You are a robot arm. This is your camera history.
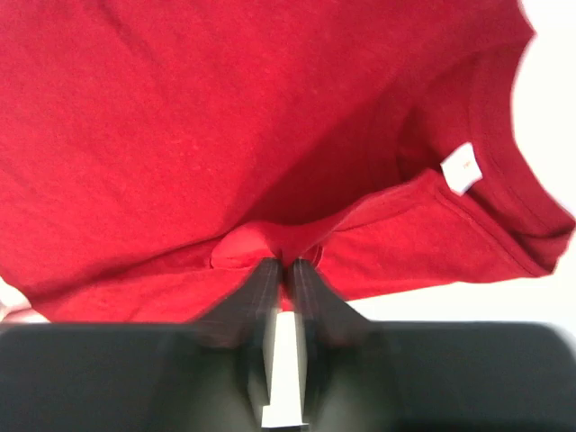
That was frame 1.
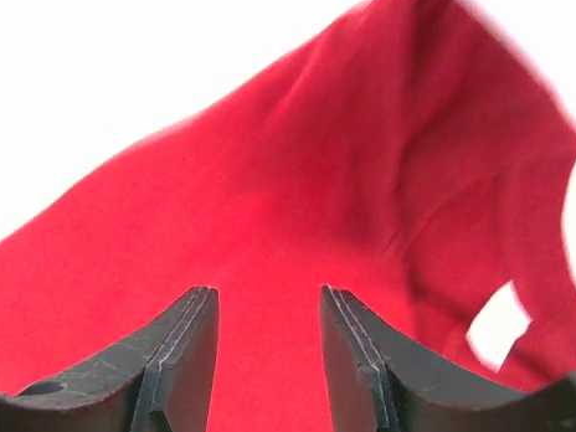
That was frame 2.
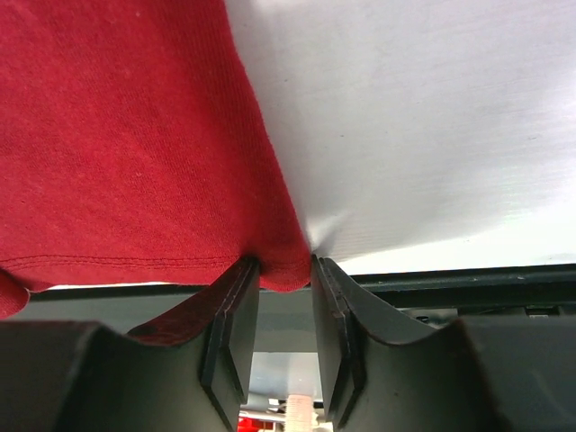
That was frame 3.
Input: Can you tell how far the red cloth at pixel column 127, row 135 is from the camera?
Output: 3.5 inches
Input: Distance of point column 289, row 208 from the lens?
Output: 4.4 inches
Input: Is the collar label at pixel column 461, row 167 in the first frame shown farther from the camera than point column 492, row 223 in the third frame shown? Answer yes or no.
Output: yes
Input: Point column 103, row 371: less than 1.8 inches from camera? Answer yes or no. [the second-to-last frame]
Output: no
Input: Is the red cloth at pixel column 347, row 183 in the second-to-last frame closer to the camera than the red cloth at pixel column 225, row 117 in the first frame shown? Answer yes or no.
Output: yes
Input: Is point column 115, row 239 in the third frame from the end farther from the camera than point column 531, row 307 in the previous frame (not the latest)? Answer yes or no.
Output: yes
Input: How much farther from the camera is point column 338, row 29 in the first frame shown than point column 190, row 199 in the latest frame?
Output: 4.2 inches
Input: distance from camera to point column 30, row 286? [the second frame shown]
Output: 8.7 inches
